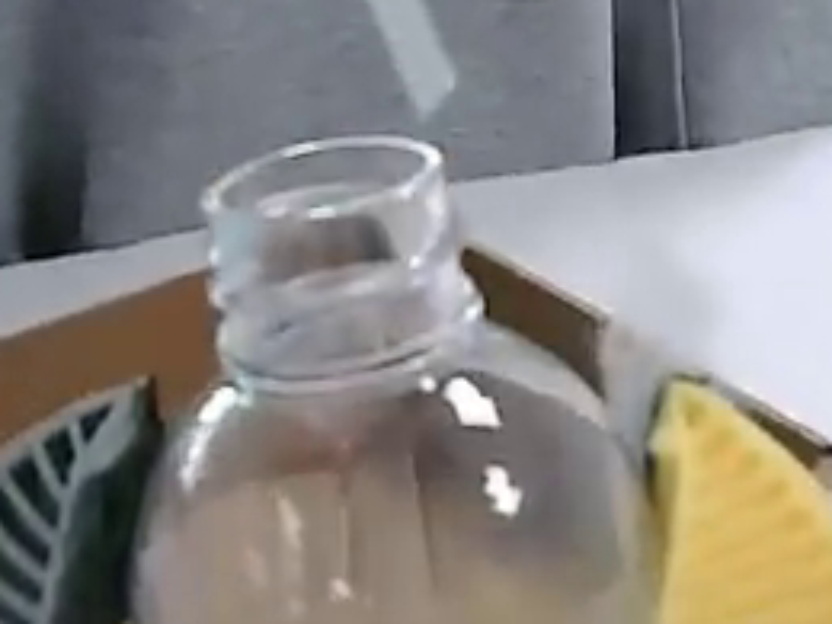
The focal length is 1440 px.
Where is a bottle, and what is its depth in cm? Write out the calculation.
Location: (392, 580)
Edge pixels: (148, 510), (644, 510)
Span in the image = 644 - 148 = 496 px
Actual span ~ 3.9 cm
Distance from the camera = focal length * actual span / span in the image = 1440 * 3.9 / 496 = 11.3 cm
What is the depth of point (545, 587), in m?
0.107
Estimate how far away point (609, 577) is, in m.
0.109
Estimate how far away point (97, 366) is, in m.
0.370
